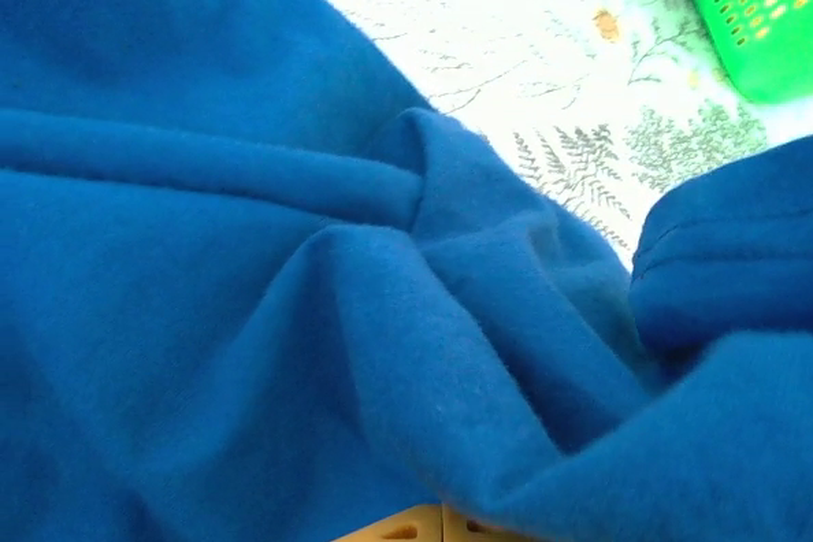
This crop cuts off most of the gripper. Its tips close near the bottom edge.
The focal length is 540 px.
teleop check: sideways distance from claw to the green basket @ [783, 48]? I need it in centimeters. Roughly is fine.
19 cm right
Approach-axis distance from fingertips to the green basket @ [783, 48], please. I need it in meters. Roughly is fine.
0.27 m
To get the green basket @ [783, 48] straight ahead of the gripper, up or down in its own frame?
up
